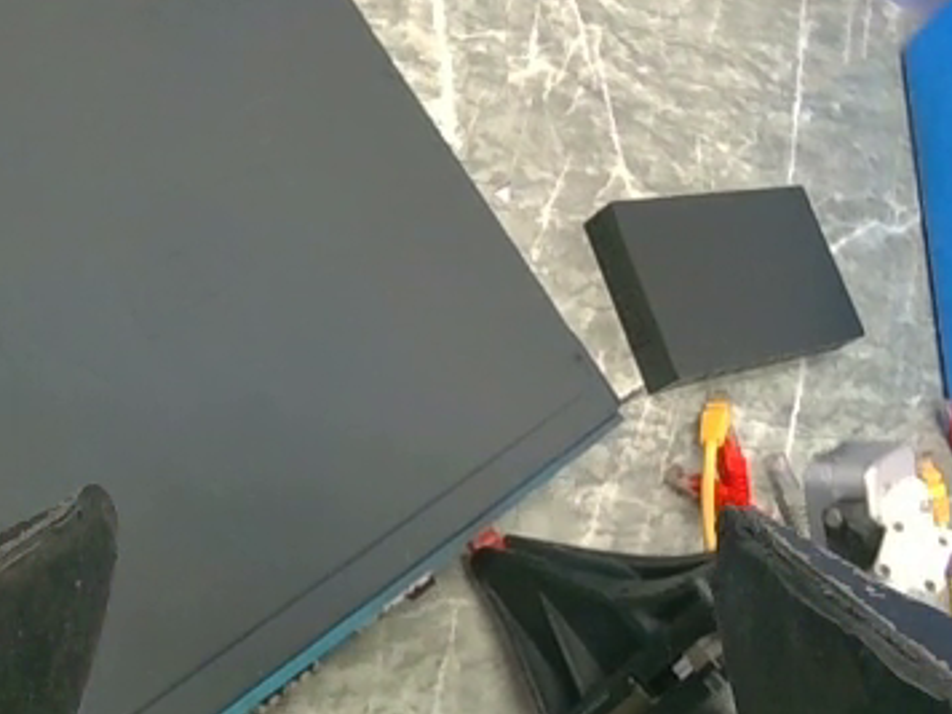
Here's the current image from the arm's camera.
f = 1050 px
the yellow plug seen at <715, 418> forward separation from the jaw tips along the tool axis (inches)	10.2
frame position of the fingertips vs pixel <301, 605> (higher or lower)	higher
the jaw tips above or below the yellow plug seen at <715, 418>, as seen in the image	below
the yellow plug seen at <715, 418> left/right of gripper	right
